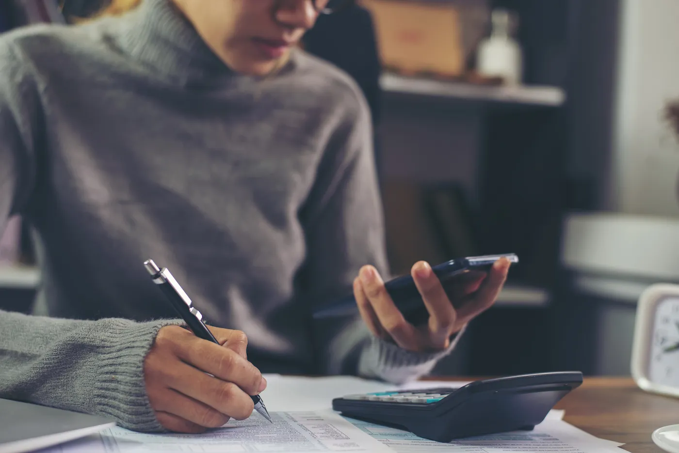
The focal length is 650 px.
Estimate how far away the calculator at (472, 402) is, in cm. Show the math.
Endpoints: (333, 410), (582, 380)
Actual size ≈ 19.2 cm
Apparent size = √((582 - 333)² + (410 - 380)²) = 251 px
Depth = focal length · actual size / apparent size = 650 · 19.2 / 251 = 49.7 cm
